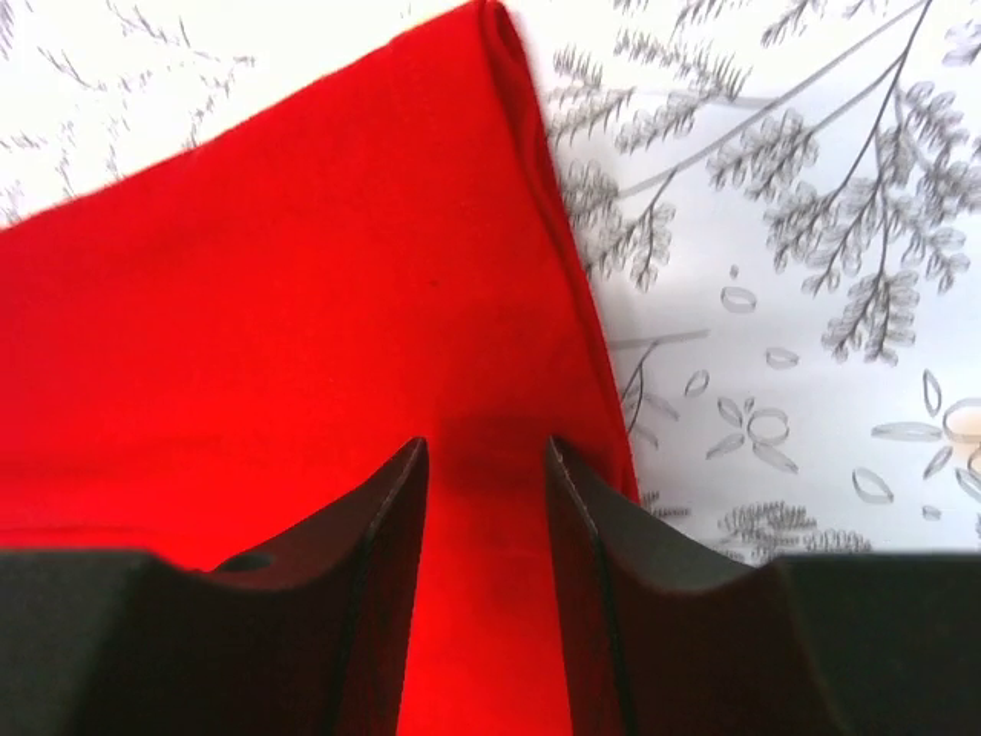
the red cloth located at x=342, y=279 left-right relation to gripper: left
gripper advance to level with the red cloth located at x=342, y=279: 0.036 m
